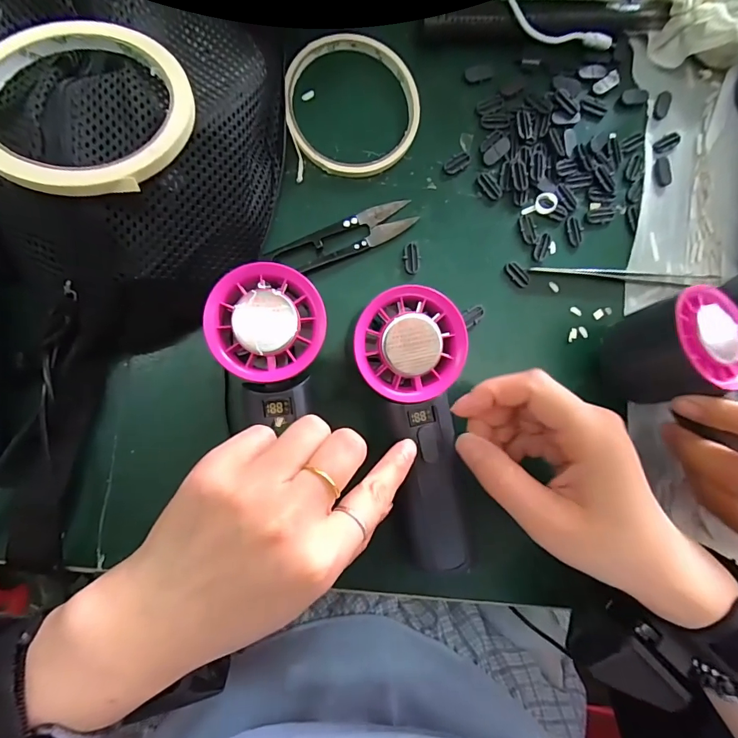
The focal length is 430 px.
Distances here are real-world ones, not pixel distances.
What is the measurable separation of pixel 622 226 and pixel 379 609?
1.023ft

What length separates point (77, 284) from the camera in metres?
0.204

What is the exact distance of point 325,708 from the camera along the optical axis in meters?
0.265

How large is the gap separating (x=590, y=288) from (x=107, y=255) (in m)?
0.282

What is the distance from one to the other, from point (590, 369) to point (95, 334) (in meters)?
0.294

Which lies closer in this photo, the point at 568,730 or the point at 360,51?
the point at 360,51

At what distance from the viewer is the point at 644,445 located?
0.281 metres

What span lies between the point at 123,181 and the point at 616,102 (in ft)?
1.021

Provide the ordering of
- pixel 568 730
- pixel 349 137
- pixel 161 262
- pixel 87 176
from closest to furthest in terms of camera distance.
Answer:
pixel 87 176
pixel 161 262
pixel 349 137
pixel 568 730

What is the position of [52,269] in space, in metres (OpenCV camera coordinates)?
(-0.165, -0.052, 0.222)

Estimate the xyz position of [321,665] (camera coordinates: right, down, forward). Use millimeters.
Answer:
(-31, 195, 280)

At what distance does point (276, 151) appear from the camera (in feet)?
0.836

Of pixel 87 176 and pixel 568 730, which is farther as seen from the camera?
pixel 568 730

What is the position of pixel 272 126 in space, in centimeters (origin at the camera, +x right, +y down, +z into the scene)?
(-5.7, -14.4, 25.3)

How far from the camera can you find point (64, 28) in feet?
0.650

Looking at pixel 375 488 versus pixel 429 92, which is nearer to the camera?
pixel 375 488

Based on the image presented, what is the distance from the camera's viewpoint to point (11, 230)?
20.9 centimetres

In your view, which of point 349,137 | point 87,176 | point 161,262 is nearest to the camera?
point 87,176

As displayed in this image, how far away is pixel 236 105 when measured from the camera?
22.2cm

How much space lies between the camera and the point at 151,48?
20.1 centimetres

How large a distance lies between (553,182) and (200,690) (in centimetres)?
34.8

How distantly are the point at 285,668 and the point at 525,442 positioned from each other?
0.699ft

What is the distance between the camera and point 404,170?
27.3cm
